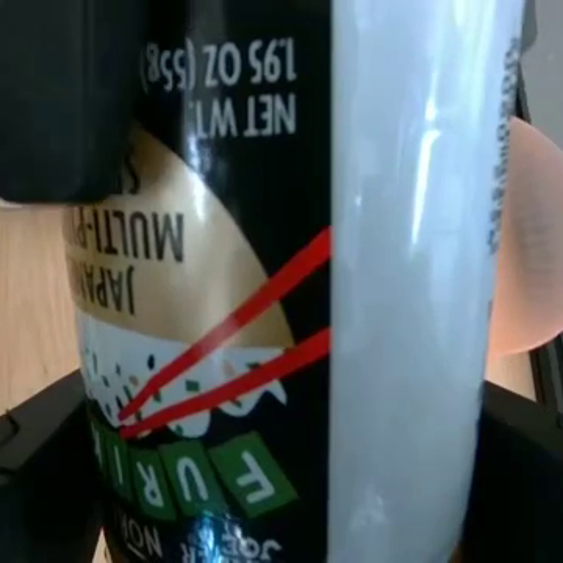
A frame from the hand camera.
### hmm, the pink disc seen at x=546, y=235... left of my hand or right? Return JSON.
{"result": "right"}

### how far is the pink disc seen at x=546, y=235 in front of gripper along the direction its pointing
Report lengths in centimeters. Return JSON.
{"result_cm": 27.4}

